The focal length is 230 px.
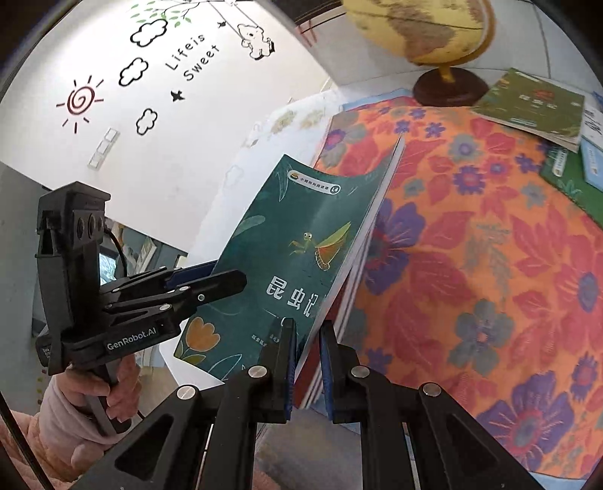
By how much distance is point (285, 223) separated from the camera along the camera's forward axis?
0.639 feet

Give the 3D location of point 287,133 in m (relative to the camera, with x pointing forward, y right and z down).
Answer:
(0.475, -0.037, -0.302)

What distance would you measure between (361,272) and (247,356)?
5.53 inches

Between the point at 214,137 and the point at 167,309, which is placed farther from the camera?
the point at 214,137

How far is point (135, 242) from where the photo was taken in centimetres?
135.0

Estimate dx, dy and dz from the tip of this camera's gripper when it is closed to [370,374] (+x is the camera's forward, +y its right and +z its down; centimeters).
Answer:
(-5.4, 2.3, 0.4)

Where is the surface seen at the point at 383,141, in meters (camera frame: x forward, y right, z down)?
(0.273, 0.111, -0.170)

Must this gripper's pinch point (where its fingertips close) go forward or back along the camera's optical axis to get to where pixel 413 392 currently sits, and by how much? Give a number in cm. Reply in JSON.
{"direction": "back", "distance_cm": 6.2}

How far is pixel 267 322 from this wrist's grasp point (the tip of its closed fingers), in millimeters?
48

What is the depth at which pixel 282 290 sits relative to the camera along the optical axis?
0.170 metres

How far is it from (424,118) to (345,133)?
0.428 feet

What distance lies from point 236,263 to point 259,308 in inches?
1.76

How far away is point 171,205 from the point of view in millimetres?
1160

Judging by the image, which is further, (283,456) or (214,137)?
(214,137)

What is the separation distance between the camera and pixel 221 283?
0.160m

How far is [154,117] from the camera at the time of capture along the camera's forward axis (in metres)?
0.959

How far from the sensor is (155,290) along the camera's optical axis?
173mm

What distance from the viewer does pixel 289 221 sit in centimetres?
19.5

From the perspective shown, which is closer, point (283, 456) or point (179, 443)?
point (179, 443)

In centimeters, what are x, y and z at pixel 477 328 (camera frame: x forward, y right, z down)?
(15.0, 14.7, 5.4)

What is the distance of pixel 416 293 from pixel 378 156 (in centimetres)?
18.7

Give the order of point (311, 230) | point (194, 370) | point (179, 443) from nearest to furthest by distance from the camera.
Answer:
point (179, 443) < point (311, 230) < point (194, 370)

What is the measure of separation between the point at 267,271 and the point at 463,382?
19.2 cm

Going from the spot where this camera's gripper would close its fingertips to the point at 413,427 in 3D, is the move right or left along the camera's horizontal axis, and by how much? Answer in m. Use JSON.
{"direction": "right", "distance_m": 0.037}

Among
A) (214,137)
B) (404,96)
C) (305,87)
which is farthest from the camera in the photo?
(305,87)

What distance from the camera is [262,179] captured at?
0.452 m

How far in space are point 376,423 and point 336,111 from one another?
49.7cm
